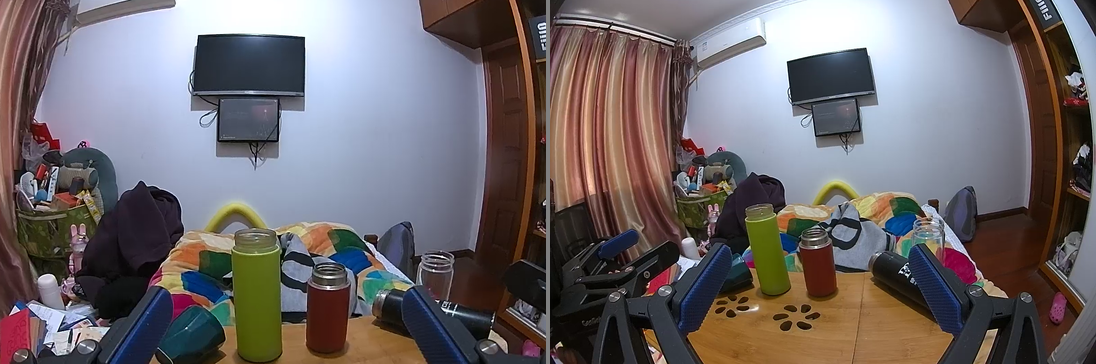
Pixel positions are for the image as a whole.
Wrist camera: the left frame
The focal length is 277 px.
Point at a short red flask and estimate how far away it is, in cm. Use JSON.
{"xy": [327, 308], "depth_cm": 34.9}
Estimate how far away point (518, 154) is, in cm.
163.9
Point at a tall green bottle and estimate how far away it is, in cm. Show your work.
Pixel: (257, 301)
Endpoints: (233, 296), (280, 295)
Apparent span = sqrt((280 - 233)^2 + (296 - 295)^2) = 47 px
True span: about 6.1 cm
Depth = focal length * true span / apparent span = 277 * 6.1 / 47 = 36.0 cm
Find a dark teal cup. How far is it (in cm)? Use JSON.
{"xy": [189, 338], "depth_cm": 30.6}
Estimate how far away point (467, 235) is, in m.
2.270
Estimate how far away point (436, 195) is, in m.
2.114
